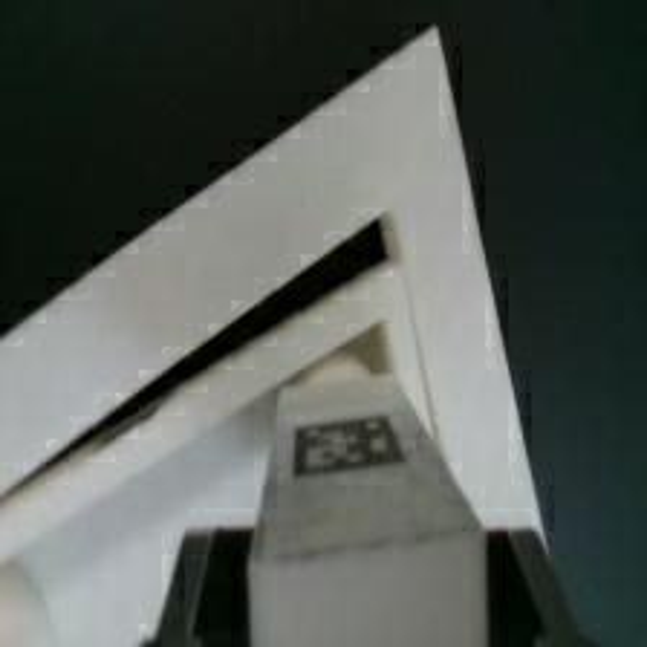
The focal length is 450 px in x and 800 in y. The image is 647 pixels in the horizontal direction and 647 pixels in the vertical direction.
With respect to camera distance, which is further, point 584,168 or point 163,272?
point 584,168

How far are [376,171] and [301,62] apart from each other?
1.53 inches

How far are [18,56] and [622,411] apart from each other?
19.9 centimetres

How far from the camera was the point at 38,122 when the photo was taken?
137mm

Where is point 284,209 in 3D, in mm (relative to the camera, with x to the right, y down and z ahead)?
(-11, -15, 114)

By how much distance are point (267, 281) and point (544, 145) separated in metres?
0.090

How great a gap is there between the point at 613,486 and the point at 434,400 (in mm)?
77

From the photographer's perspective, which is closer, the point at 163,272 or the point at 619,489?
the point at 163,272

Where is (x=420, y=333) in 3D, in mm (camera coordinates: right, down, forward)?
(24, 2, 118)

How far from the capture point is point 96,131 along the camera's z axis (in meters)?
0.138

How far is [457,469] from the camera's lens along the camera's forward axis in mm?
121

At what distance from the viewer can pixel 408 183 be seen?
4.53 inches

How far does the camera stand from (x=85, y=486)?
11.8 centimetres

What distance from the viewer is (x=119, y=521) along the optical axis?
0.145 m

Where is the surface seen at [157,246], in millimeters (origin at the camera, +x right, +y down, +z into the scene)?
(-42, -10, 114)

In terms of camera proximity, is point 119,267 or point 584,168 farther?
point 584,168

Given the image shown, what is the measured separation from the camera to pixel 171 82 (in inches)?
5.42

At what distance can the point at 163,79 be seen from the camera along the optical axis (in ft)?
0.451

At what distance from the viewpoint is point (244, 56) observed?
138mm

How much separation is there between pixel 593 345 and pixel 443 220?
67mm

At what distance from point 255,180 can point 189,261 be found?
0.066ft
